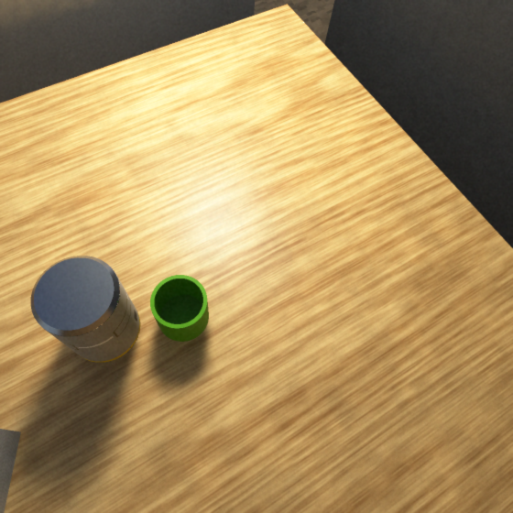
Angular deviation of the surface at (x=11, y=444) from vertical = 0 degrees
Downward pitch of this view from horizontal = 64 degrees
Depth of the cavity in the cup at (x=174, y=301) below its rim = 47 millimetres
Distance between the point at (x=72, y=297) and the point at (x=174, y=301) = 132 millimetres
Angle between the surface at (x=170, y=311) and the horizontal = 0 degrees
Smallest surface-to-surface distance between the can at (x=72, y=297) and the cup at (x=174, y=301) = 18 millimetres
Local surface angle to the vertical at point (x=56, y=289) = 90 degrees
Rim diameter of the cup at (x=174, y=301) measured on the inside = 49 millimetres
